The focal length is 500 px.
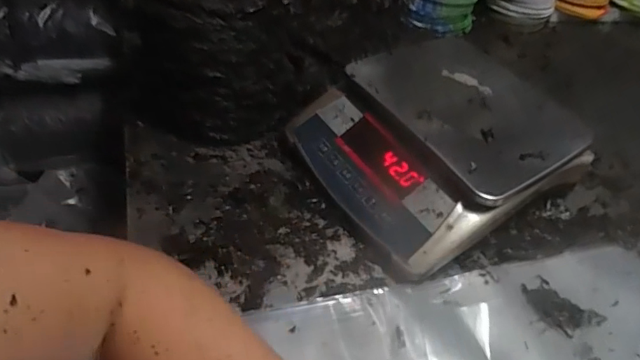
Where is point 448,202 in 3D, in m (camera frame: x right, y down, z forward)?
(0.150, 0.026, 0.586)

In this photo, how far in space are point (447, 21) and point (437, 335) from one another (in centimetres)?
69.7

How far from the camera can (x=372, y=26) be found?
1.02m

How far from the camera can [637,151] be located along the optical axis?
78.5cm

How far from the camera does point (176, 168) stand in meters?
0.69

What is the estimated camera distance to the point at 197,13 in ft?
2.05

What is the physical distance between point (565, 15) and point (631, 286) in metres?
0.73

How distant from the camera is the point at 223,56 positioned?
2.142 feet

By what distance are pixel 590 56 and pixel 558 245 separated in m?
0.65

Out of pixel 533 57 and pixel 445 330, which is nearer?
pixel 445 330

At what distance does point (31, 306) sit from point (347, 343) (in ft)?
1.10

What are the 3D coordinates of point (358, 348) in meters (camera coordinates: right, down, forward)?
(0.039, 0.173, 0.515)

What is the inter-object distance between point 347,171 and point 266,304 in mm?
205

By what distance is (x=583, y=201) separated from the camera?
2.345 ft

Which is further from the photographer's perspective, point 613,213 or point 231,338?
point 613,213

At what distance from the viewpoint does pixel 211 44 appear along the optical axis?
650 millimetres

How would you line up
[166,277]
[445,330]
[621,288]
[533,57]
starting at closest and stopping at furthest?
1. [166,277]
2. [445,330]
3. [621,288]
4. [533,57]

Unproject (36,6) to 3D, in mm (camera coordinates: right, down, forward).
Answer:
(-550, -336, 970)

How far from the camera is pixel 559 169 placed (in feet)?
2.06

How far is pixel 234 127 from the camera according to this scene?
72.7 cm

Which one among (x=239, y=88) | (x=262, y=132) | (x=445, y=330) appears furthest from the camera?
(x=262, y=132)

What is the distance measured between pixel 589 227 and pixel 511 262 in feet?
0.48

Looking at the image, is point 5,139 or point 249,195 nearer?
point 249,195
